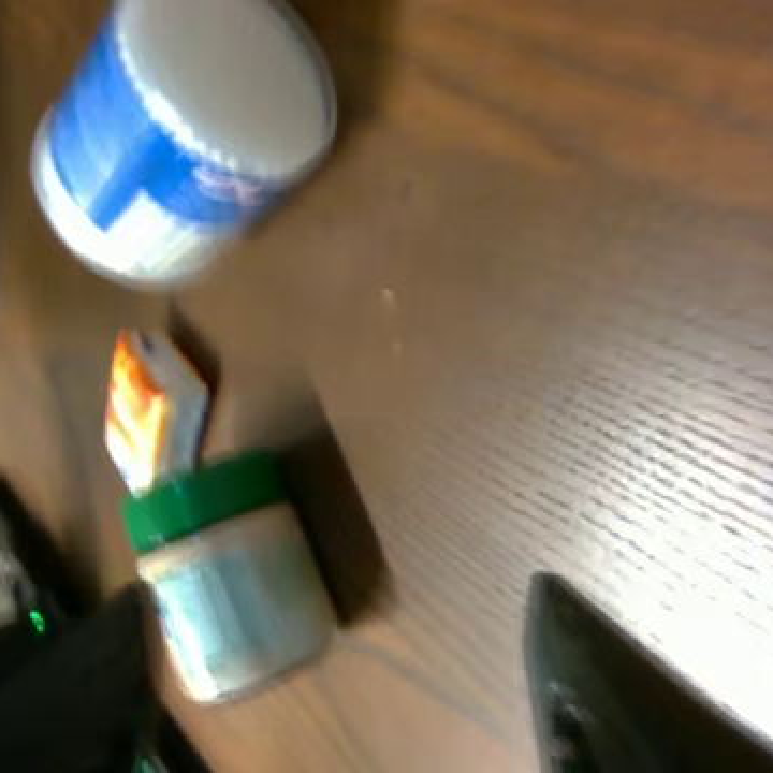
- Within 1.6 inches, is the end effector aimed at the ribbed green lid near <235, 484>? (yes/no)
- no
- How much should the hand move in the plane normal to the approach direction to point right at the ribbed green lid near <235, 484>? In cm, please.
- left: 3.7 centimetres, then down: 7.3 centimetres
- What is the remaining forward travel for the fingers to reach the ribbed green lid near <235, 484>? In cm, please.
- 15.2 centimetres
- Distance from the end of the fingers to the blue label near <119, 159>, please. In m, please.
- 0.177 metres
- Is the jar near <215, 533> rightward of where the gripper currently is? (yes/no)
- no
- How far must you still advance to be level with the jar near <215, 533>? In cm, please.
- 13.8 centimetres
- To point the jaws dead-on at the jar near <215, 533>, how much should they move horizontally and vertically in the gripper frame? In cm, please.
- left: 4.3 centimetres, then down: 8.5 centimetres
